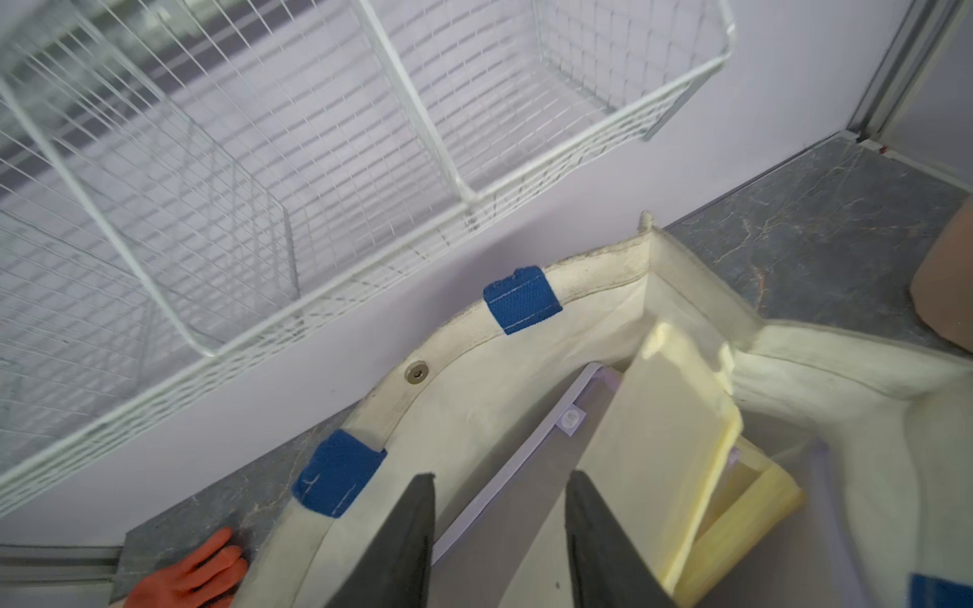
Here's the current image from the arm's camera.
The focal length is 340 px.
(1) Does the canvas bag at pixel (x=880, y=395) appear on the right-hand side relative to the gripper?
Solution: yes
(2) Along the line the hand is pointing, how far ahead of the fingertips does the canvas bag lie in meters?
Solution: 0.046 metres
